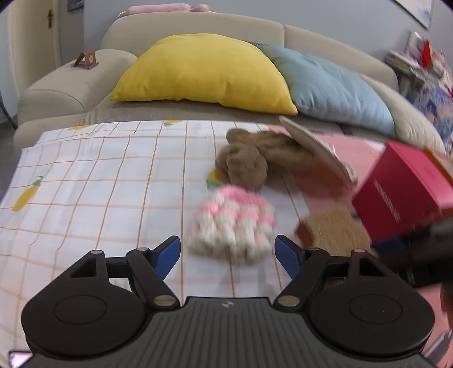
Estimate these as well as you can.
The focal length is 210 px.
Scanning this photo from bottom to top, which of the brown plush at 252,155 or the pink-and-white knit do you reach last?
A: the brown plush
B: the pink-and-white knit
A

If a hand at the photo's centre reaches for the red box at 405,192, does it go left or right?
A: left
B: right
B

